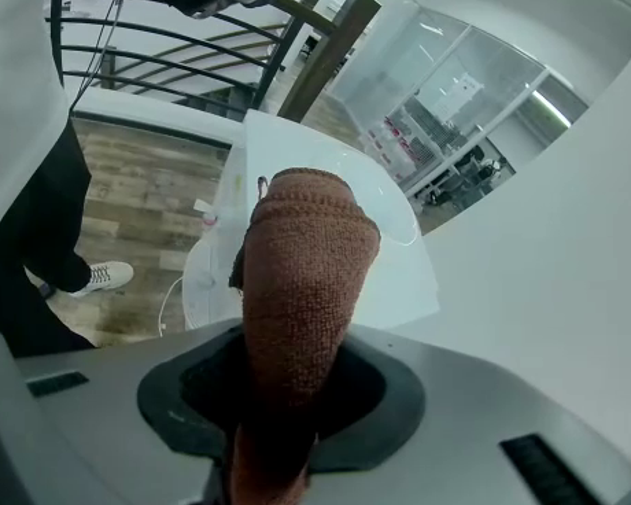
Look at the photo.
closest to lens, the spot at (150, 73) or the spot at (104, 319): The spot at (104, 319)
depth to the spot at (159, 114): 1.00 m
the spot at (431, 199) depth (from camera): 3.46 m
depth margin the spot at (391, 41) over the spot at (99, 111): 1.72 m
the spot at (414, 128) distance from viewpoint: 2.44 m
